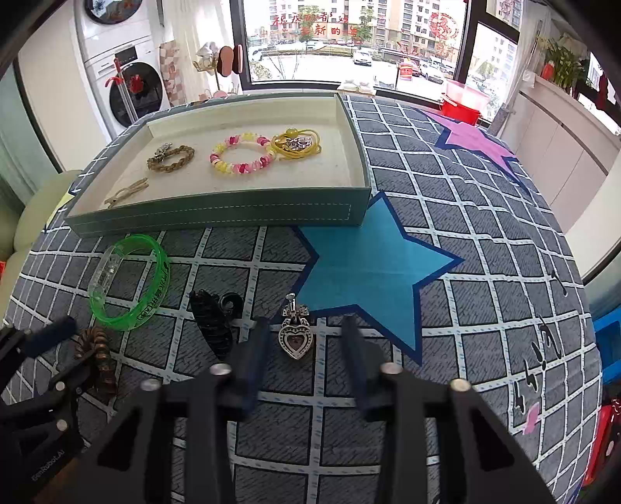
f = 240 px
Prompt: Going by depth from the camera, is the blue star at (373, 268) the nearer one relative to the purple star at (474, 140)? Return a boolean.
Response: True

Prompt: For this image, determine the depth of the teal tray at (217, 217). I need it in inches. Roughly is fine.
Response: 6 inches

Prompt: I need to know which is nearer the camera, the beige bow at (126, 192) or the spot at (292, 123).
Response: The beige bow at (126, 192)

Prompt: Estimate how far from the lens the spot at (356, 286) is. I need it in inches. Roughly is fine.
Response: 6 inches

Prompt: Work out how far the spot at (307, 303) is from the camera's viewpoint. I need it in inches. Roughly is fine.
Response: 5 inches

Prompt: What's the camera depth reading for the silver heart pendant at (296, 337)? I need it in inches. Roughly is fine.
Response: 5 inches

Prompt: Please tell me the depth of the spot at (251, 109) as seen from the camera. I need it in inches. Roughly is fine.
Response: 10 inches

